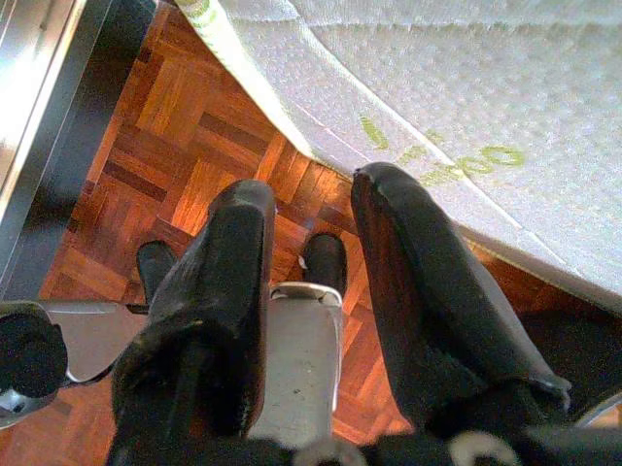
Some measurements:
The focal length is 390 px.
### For this image, determine the depth of the surface at [378, 41]. I need it in cm.
13.2

### From the camera's viewpoint, is the surface at [448, 73] closer in than the surface at [189, 90]?
Yes

### Need to know if the surface at [353, 293] is further from the camera than the surface at [558, 105].
Yes

### Can you tell how far the surface at [100, 42] is from the camera? I need it in cm.
65.4

